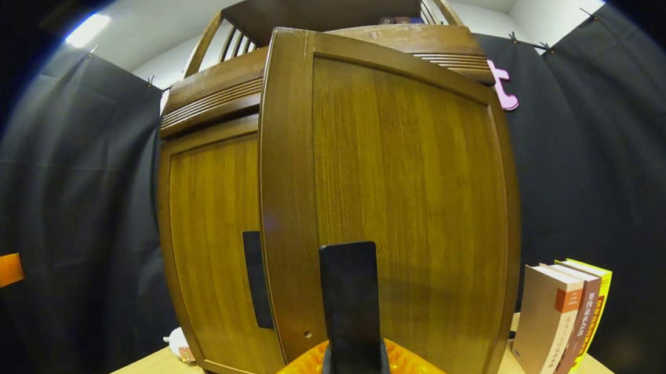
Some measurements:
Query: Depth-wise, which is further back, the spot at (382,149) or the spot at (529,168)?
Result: The spot at (529,168)
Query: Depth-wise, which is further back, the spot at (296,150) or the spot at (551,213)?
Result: The spot at (551,213)
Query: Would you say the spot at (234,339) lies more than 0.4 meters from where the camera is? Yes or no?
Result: No
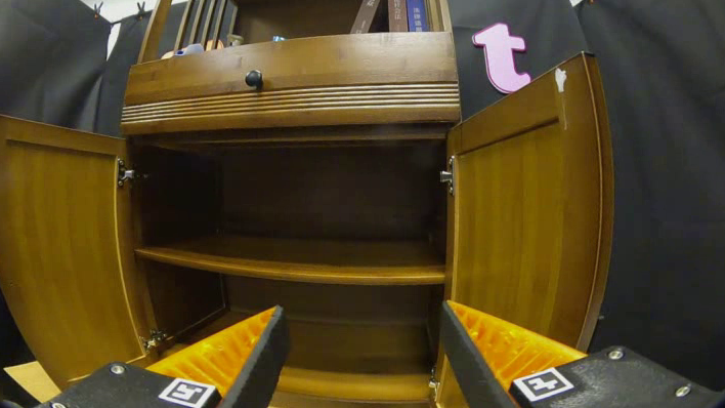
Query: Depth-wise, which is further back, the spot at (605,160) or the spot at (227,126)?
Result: The spot at (227,126)
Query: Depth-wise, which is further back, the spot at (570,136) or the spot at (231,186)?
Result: The spot at (231,186)
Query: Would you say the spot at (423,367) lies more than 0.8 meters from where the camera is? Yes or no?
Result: No
